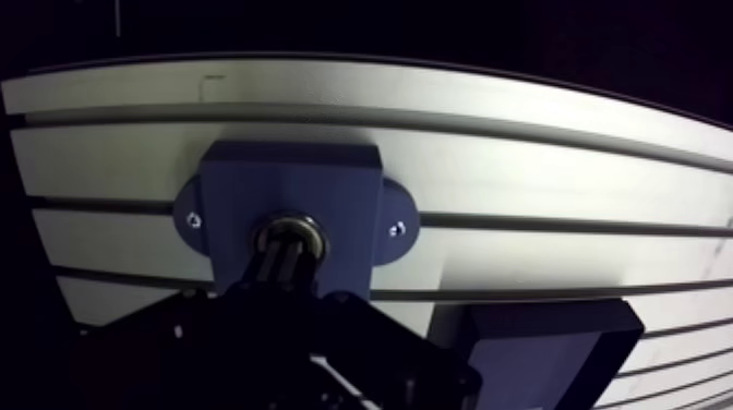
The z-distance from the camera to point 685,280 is 24cm.
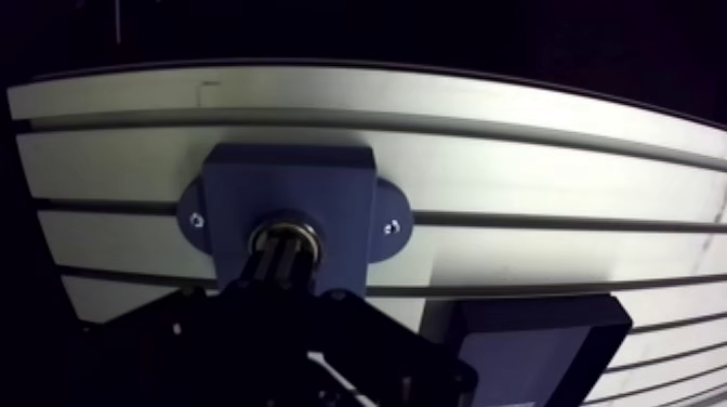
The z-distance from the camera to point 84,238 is 21cm.
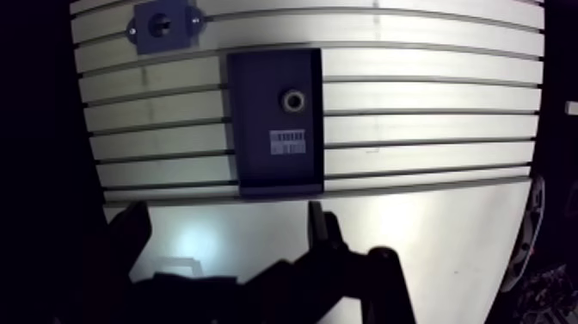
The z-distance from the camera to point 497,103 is 46cm.
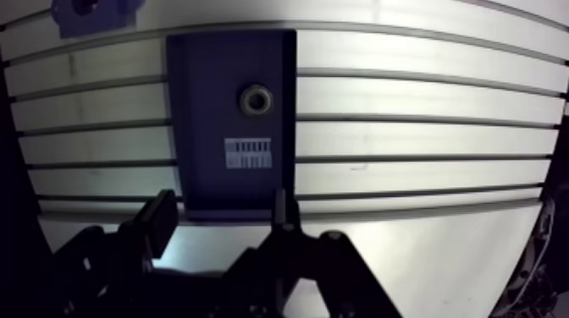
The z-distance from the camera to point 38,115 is 33cm.
